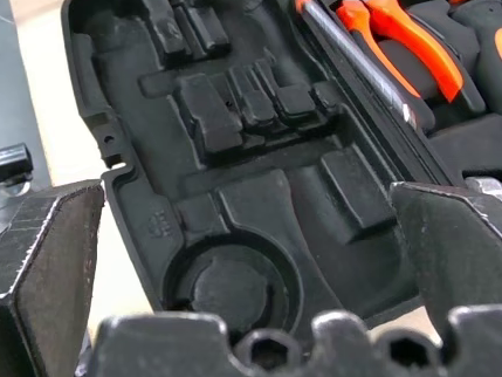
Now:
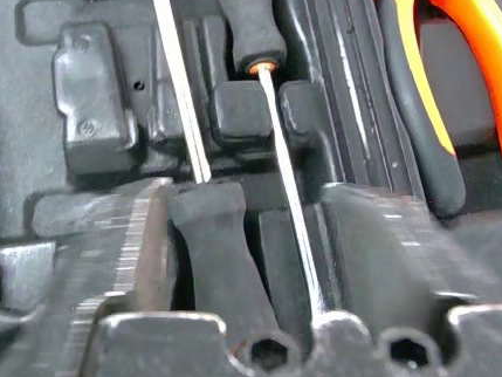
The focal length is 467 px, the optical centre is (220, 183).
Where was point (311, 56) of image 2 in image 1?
[324, 68]
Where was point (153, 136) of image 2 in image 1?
[251, 122]
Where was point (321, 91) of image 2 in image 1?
[335, 83]
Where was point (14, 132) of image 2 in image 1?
[159, 145]
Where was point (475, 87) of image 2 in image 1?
[419, 68]
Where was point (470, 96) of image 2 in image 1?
[419, 73]
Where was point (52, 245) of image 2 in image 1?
[207, 194]
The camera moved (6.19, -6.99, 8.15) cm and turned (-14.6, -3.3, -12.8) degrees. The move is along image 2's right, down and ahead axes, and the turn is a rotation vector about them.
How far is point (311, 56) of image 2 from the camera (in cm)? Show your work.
Same point in image 1: (324, 68)
Lens distortion: small
Without the rotation = (324, 68) rotated by (14.6, 3.3, 12.8) degrees = (404, -38)
Disparity in y = -38 − 56 = -94 px
Pixels from centre = -38 − 183 = -221 px
Depth = (focal length × move down − pixels from centre × move ahead) / disparity = (467 × (-6.99) − (-221) × 8.15) / (-94) = (-3264.33 − (-1801.15)) / (-94) = -1463.18 / (-94) = 15.6 cm
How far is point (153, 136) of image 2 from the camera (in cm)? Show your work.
Same point in image 1: (251, 122)
Lens distortion: small
Without the rotation = (251, 122) rotated by (14.6, 3.3, 12.8) degrees = (309, 7)
Disparity in x = 309 − 153 = 156 px
Pixels from centre = 309 − 220 = 89 px
Depth = (focal length × move right − pixels from centre × move ahead) / disparity = (467 × 6.19 − 89 × 8.15) / 156 = (2890.73 − 725.35) / 156 = 2165.38 / 156 = 13.9 cm
